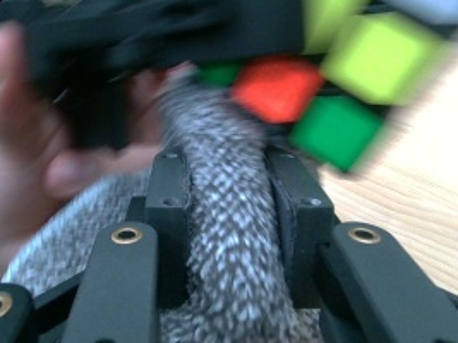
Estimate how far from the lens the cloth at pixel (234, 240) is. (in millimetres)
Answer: 74
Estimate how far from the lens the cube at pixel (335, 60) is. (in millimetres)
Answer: 78
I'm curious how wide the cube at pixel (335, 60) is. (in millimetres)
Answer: 17
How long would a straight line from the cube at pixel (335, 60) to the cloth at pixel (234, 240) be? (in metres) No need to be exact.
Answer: 0.04
